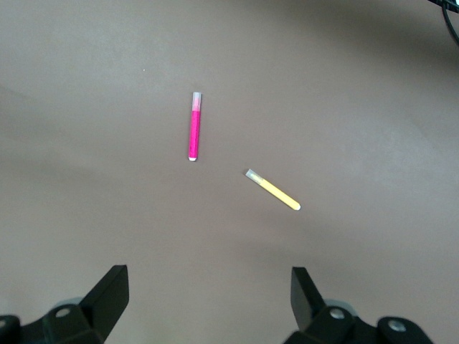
Is the statement 'the yellow pen at 262,182 is to the left of the gripper, as the camera sees it' false or true? Format: JSON
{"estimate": "false"}

Which of left or right would make the claim 'the yellow pen at 262,182 isn't on the gripper's ___' the truth, judging by the camera view? Format: JSON
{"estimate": "left"}

